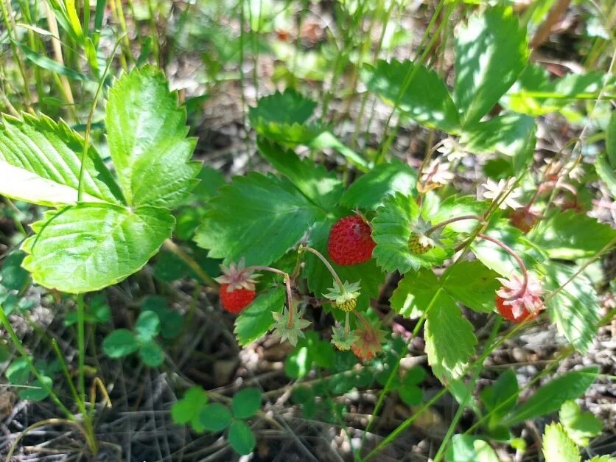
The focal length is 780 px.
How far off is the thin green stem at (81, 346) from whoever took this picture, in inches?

Around 9.0 inches.

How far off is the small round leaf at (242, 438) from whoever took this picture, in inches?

Around 9.9 inches.

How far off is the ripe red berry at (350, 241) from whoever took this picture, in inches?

Around 8.7 inches.

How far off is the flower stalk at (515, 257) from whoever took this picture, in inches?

Around 8.0 inches.

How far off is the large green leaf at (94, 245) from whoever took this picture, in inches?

Around 8.3 inches.

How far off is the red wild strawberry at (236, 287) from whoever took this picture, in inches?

Around 8.7 inches.

